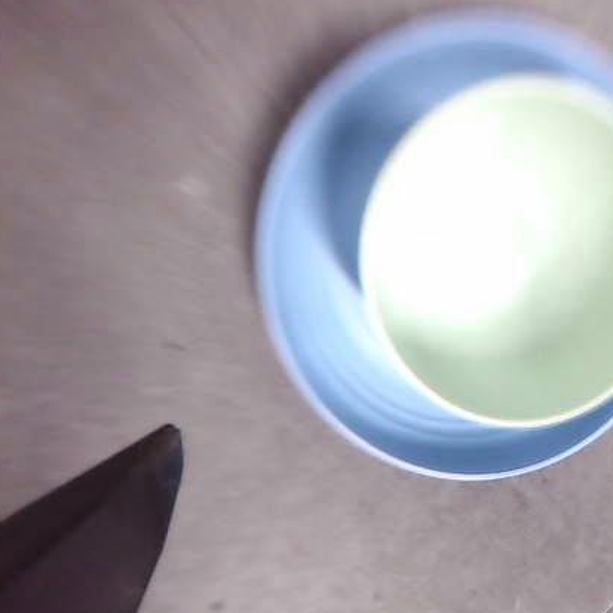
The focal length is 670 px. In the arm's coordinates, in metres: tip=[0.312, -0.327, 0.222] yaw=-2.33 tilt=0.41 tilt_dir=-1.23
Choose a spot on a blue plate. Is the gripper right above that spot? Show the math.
Blue plate: at (336, 144)
Spot straight below the gripper: (327, 347)
Gap right in the picture ≈ 0.003 m
Gap up in the picture ≈ 0.090 m
Picture right, in the arm's axes = (cos(yaw), sin(yaw)) = (cos(-2.33), sin(-2.33)) = (-0.688, -0.725)
Picture up, in the arm's axes = (-sin(yaw), cos(yaw)) = (0.725, -0.688)
Move = gap right × picture right + gap up × picture up = 0.003 × (-0.688, -0.725) + 0.090 × (0.725, -0.688) = (0.063, -0.064) m
Target = tip + move = (0.312, -0.327) + (0.063, -0.064) = (0.375, -0.391) m
Length of the move = √(0.063² + (-0.064)²) = 0.090 m
Lined up (within 0.02 m)? 0.090 ≥ 0.02, so no
